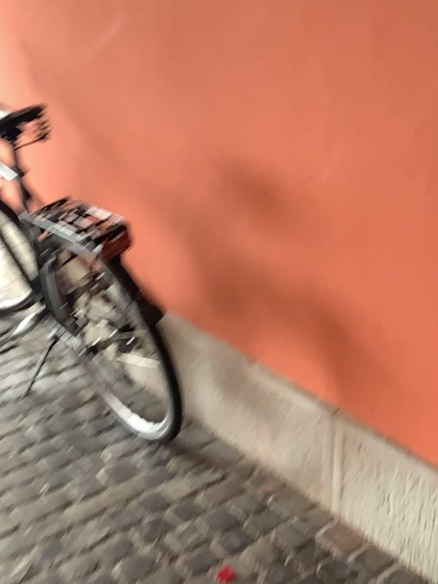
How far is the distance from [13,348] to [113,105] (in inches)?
45.8

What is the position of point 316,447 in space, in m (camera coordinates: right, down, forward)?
(0.26, 0.41, 2.13)

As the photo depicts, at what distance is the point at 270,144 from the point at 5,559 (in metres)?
1.26

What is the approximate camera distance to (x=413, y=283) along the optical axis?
1.73 meters

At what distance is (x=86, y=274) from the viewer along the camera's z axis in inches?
97.9

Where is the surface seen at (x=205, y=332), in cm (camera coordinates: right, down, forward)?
(-4, 12, 244)

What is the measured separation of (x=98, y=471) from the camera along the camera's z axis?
2.45 metres

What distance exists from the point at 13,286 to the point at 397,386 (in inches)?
79.2

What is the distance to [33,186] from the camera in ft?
9.67

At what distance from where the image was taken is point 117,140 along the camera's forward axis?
8.35 feet

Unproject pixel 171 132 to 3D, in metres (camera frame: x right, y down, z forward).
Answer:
(-0.13, -0.44, 2.30)

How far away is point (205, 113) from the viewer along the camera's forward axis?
2155mm

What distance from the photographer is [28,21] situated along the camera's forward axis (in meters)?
2.76

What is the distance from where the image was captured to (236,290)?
2.27m

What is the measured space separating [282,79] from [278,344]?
68cm

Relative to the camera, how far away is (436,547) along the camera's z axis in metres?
1.87

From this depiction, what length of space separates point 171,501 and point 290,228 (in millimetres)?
867
